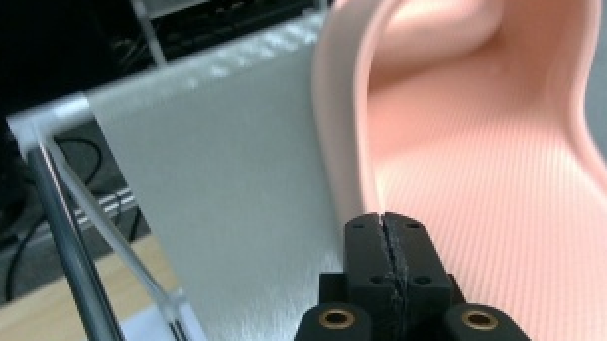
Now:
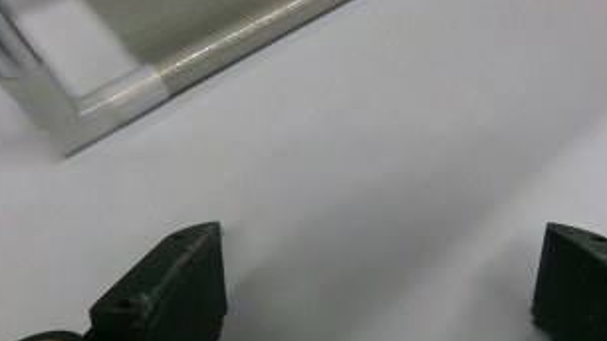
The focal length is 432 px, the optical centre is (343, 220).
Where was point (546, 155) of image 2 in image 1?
out of view
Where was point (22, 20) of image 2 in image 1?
out of view
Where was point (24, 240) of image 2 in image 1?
out of view
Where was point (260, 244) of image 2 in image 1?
out of view
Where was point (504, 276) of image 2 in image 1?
out of view
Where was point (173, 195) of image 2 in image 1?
out of view
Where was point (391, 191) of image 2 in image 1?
out of view
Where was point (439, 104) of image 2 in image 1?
out of view
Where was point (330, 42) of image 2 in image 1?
out of view
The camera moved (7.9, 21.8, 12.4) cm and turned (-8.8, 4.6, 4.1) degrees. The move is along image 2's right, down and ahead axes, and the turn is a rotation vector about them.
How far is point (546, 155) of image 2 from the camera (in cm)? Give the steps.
Match in image 1: out of view, so can't triangulate
Depth by eye ≈ 13.1 cm
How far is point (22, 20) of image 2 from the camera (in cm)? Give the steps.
Match in image 1: out of view, so can't triangulate
Depth by eye ≈ 15.8 cm
